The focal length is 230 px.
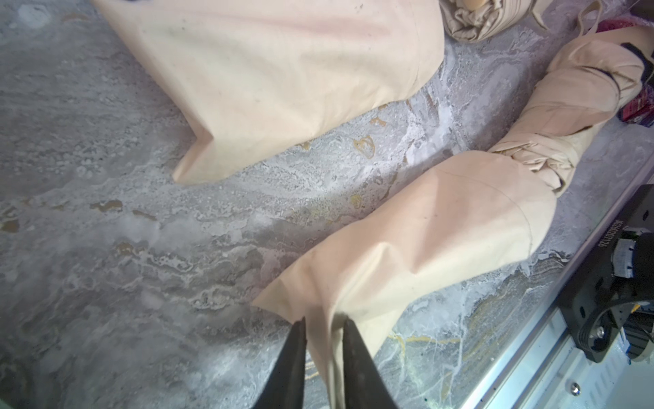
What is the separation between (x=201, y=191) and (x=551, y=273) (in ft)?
0.950

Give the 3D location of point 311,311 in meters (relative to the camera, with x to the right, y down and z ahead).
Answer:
(-0.005, 0.042, 0.094)

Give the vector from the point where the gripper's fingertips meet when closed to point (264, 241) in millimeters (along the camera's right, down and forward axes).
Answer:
(-34, -29, 32)

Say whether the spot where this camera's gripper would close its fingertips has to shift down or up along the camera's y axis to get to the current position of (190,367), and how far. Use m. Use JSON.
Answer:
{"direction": "down", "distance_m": 0.027}

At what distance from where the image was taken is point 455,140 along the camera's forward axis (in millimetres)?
175

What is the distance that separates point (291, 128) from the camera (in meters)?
0.105

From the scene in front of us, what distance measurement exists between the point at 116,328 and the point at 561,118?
29.7 cm

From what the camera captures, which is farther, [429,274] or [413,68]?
[413,68]

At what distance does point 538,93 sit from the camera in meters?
0.189

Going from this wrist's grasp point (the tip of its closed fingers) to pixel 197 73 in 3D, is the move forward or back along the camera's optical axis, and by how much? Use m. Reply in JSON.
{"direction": "back", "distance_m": 0.017}

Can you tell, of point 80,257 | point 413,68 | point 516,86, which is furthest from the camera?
point 516,86

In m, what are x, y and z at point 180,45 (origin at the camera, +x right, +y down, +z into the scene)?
(-0.047, -0.047, 0.075)

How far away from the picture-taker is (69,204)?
3.98 inches

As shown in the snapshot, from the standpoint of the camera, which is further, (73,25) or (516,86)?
(516,86)

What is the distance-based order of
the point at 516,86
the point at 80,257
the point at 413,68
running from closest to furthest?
the point at 80,257
the point at 413,68
the point at 516,86

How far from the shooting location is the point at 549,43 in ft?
0.713

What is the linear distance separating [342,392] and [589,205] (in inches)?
11.95

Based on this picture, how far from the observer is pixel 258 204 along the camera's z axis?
12.7 centimetres

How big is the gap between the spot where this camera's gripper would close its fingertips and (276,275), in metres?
0.044

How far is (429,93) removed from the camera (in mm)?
168

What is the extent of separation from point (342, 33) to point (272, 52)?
0.036 m

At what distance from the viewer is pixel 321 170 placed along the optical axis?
0.139 m

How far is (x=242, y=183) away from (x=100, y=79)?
2.99 inches

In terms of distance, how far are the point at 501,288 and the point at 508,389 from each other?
76 millimetres

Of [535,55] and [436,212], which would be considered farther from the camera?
[535,55]

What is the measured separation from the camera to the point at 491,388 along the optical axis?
0.178 m

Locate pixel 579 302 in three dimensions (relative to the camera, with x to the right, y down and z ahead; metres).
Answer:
(0.228, 0.085, 0.204)
